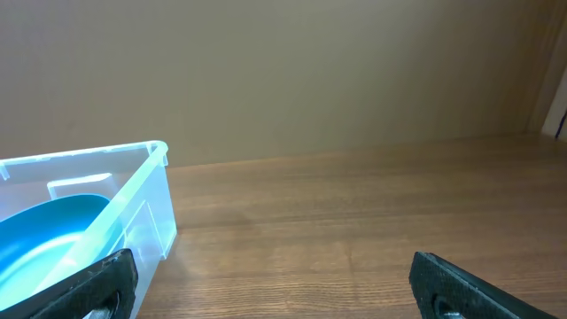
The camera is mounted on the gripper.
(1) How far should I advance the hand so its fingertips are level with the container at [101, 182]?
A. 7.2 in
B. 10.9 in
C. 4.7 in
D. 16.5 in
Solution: B
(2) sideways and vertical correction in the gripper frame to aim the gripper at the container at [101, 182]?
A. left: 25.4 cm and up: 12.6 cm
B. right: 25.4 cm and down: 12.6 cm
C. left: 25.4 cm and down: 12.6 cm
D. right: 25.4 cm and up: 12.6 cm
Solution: C
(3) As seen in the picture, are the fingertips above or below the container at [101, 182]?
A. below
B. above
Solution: A
